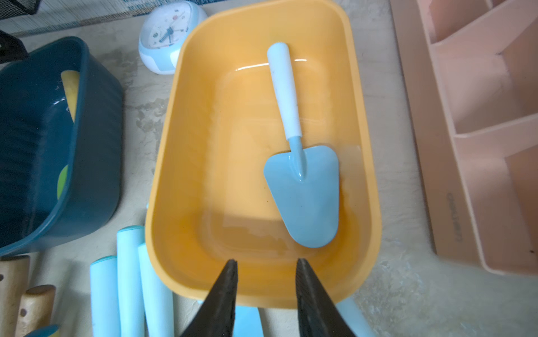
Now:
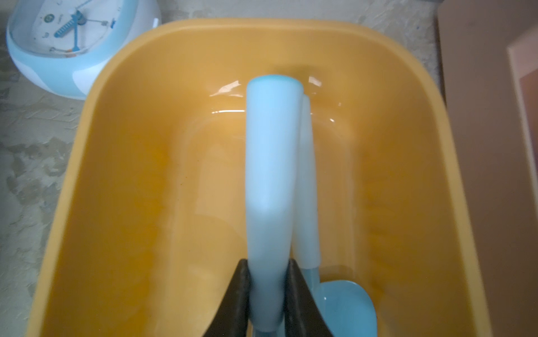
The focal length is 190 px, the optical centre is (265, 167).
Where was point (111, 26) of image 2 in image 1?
[186, 31]
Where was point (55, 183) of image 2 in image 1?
[160, 119]
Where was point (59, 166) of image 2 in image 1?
[161, 111]
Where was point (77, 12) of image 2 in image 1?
[169, 27]
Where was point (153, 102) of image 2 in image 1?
[212, 53]
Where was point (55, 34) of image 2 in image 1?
[159, 41]
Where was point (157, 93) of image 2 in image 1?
[214, 48]
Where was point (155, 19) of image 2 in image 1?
hidden
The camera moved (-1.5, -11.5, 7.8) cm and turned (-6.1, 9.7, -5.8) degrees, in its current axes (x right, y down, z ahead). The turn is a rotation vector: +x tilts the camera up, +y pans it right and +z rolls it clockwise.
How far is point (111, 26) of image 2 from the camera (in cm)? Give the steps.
Same point in image 1: (186, 31)
Lens distortion: small, but non-square pixels can throw off triangulation
Depth by eye ≈ 14.2 cm
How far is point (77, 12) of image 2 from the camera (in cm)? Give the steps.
Same point in image 1: (169, 27)
Lens distortion: small, but non-square pixels can throw off triangulation
Depth by eye ≈ 14.5 cm
